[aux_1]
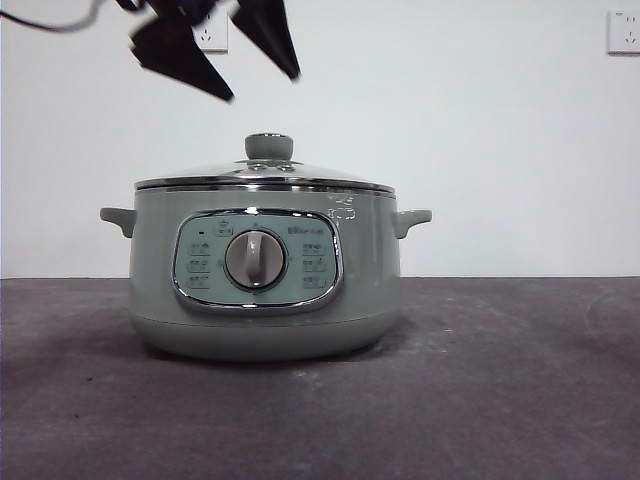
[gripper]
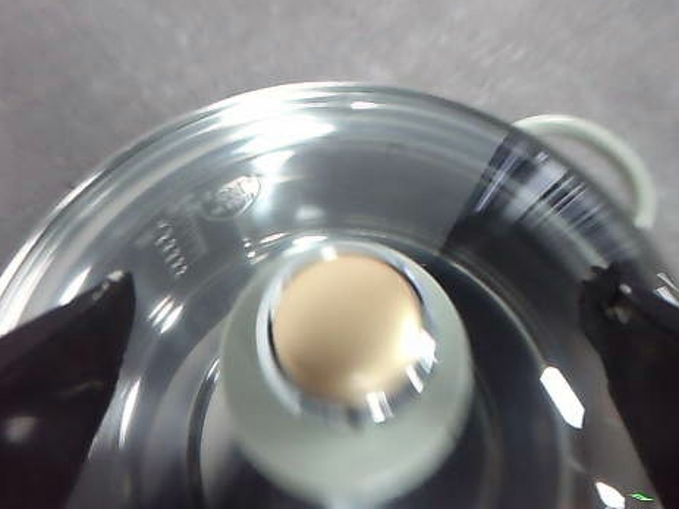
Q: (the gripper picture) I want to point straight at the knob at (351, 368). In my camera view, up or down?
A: Down
